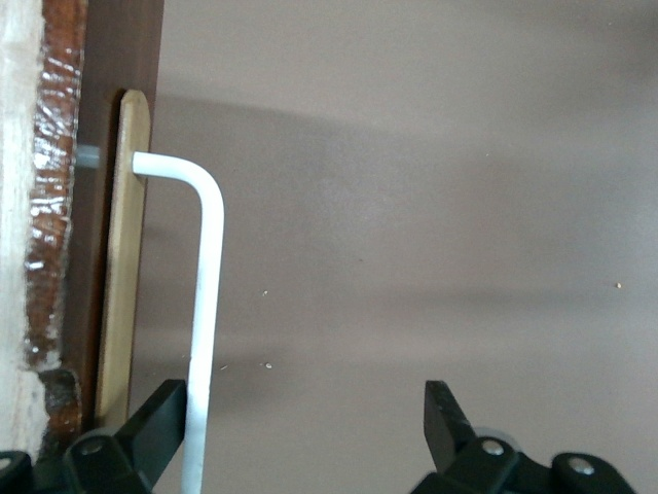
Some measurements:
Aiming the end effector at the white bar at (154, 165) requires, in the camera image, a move up.
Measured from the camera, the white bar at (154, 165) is 134 mm away.
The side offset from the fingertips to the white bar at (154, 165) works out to 50 mm to the left.
